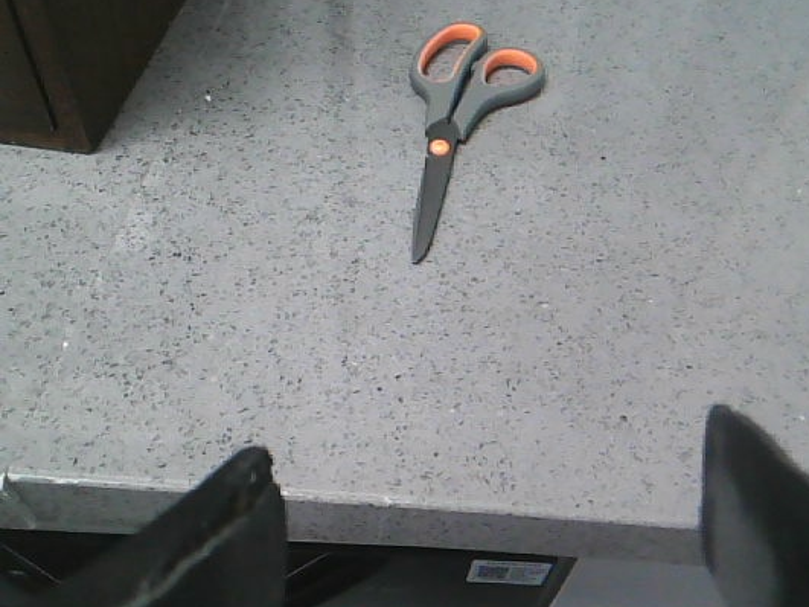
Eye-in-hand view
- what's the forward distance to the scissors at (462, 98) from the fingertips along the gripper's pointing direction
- 13.7 in
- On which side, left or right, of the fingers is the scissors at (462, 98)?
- Left
